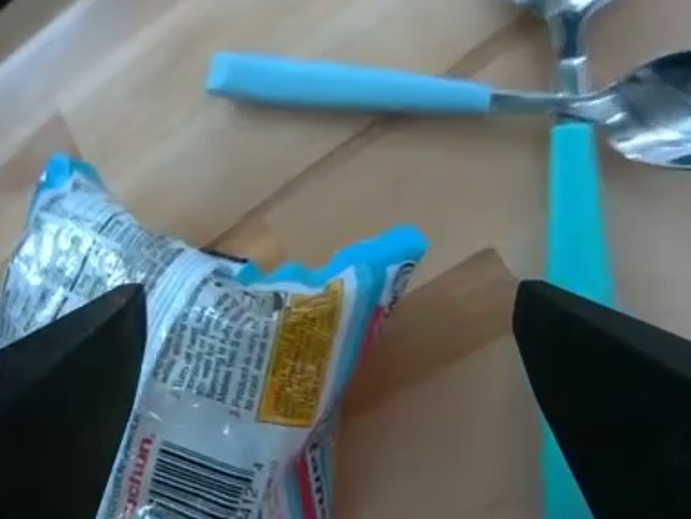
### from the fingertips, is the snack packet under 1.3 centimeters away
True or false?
False.

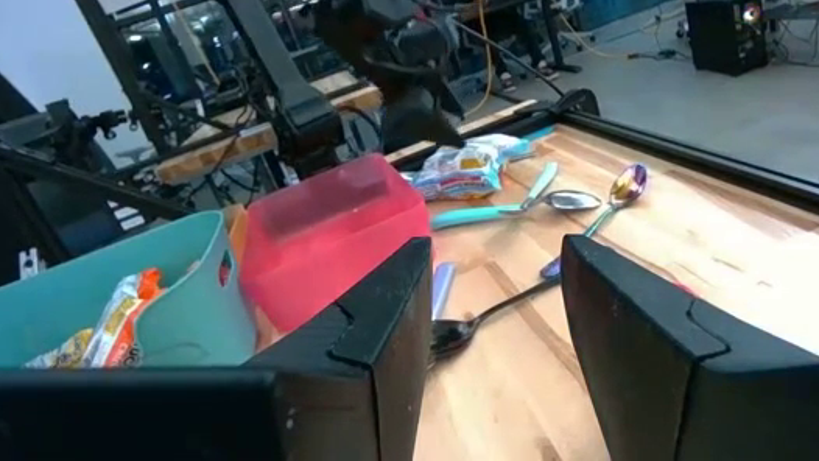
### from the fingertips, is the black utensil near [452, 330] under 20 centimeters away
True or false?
False.

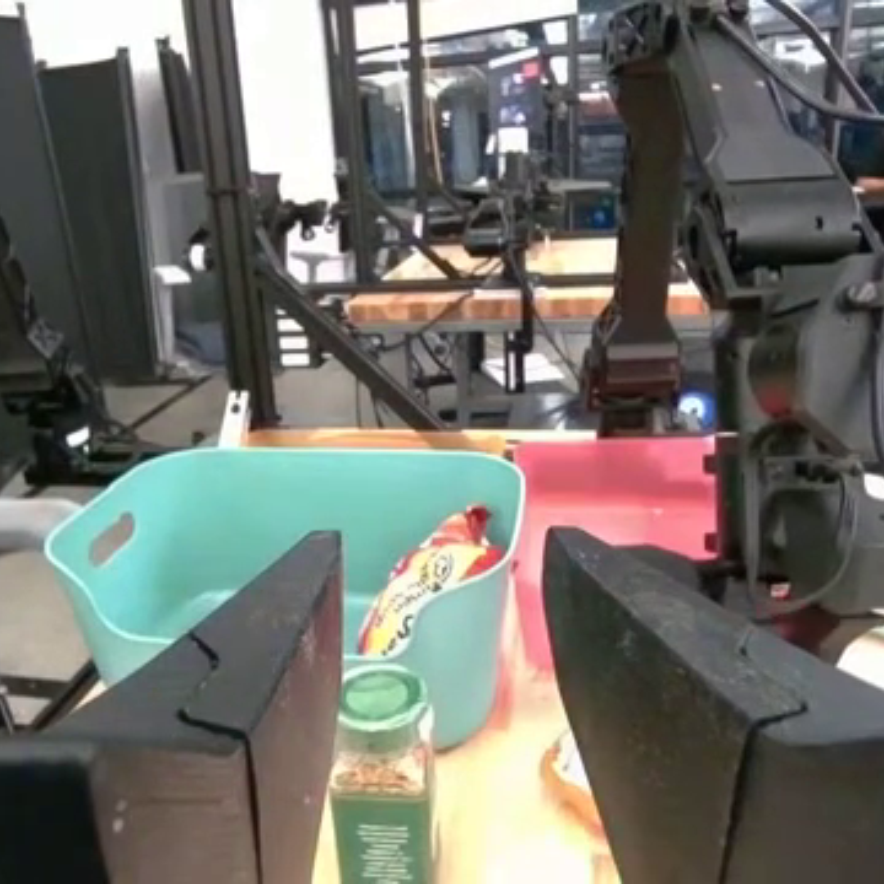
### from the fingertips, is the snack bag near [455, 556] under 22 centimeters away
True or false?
False.

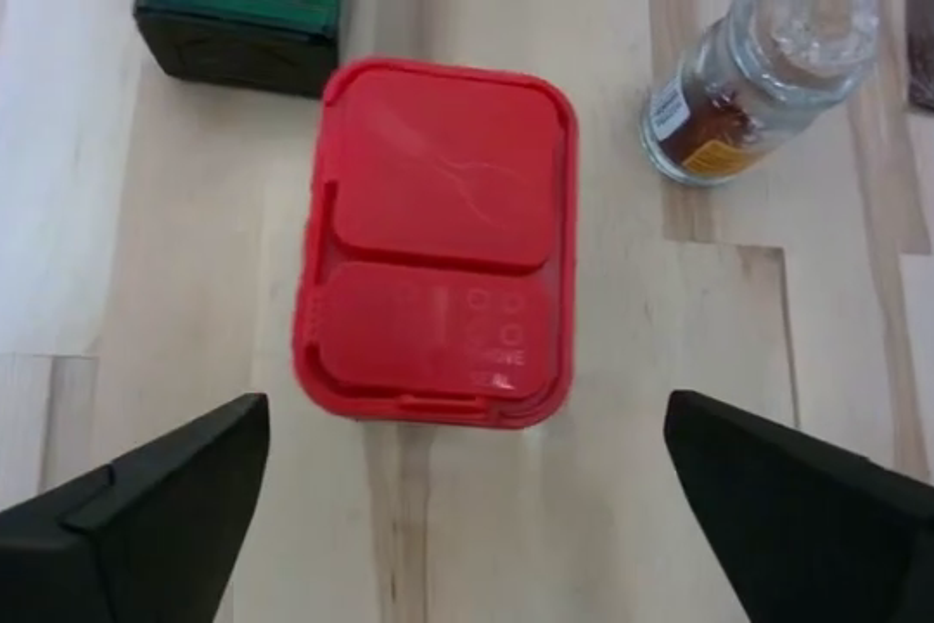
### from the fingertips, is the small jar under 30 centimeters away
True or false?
True.

